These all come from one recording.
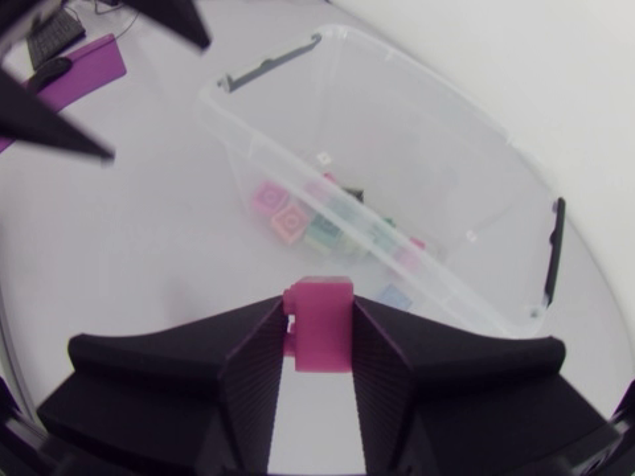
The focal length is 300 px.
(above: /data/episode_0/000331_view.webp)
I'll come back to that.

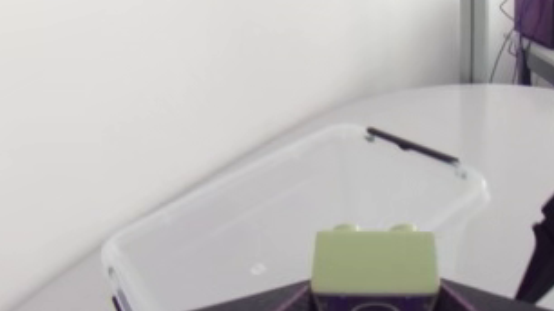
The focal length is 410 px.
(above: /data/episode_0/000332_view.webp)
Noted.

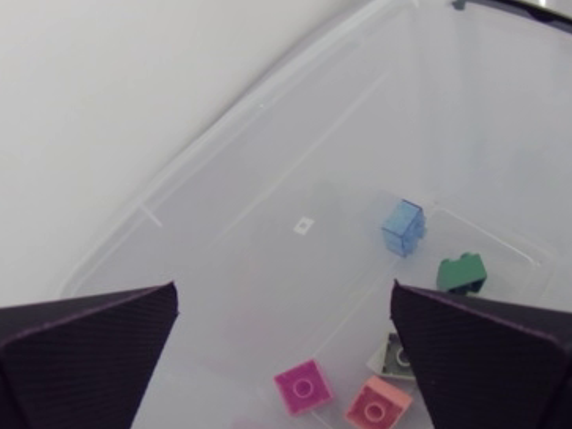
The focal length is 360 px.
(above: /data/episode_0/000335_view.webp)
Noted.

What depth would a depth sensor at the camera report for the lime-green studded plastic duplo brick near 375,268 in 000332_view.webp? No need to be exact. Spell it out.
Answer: nine centimetres
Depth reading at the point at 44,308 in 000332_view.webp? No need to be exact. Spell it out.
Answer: fifty-three centimetres
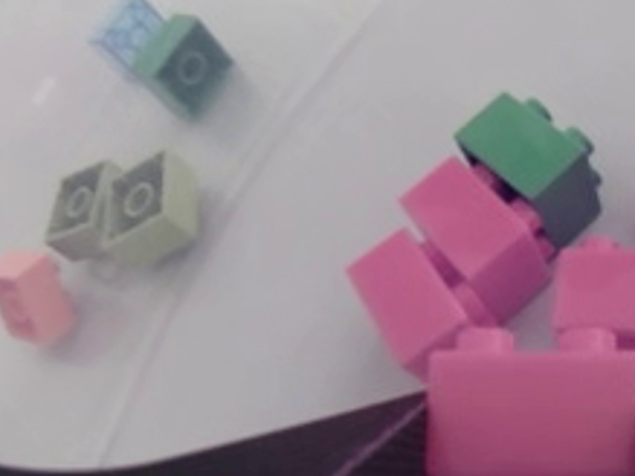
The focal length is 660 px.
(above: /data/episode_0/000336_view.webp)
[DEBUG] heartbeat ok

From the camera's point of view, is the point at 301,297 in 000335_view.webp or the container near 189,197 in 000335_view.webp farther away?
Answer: the container near 189,197 in 000335_view.webp
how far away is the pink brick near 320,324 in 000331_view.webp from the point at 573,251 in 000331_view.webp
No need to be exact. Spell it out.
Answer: fifty-eight centimetres
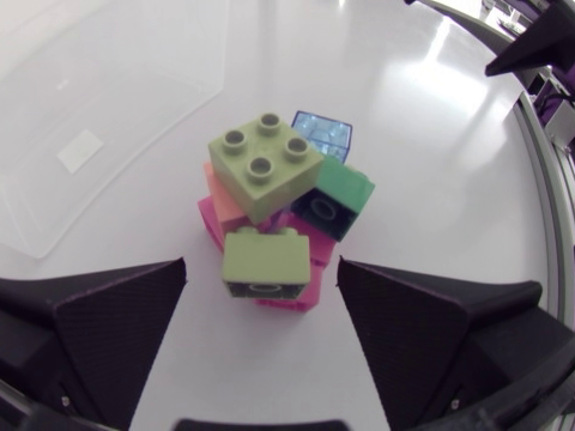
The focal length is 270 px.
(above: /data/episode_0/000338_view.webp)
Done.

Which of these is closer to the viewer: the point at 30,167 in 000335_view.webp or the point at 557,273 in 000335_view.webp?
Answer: the point at 557,273 in 000335_view.webp
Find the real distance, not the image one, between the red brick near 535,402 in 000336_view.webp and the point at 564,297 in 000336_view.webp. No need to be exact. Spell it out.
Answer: five centimetres
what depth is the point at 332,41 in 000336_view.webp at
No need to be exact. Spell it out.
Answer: twenty-six centimetres
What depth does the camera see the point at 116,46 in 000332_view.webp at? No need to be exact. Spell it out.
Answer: sixty centimetres
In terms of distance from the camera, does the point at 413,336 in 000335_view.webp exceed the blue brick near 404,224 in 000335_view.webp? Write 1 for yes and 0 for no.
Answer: 0
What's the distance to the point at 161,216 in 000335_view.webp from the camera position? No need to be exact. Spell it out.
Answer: forty-five centimetres
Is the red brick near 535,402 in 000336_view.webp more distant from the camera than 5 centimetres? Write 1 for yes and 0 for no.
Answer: 1
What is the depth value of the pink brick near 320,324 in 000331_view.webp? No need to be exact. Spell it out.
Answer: ten centimetres
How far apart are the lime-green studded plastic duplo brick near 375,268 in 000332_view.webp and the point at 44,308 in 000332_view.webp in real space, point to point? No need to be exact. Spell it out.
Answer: sixty-two centimetres
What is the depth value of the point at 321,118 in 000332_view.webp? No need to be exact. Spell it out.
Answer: ninety-one centimetres
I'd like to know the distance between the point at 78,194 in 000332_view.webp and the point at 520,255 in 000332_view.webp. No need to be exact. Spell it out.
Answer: sixty-five centimetres
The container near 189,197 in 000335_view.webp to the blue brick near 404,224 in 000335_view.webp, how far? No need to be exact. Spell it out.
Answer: twenty-nine centimetres
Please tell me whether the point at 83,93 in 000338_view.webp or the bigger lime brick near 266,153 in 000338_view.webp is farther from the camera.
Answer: the point at 83,93 in 000338_view.webp
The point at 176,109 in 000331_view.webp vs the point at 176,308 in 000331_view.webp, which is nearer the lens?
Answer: the point at 176,308 in 000331_view.webp
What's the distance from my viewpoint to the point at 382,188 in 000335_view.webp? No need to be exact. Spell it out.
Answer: thirty-four centimetres
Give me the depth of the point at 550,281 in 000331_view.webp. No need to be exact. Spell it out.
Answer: sixteen centimetres
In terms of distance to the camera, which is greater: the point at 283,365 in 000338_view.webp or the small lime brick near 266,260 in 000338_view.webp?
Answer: the point at 283,365 in 000338_view.webp
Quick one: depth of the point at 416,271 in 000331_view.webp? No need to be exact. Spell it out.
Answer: sixteen centimetres
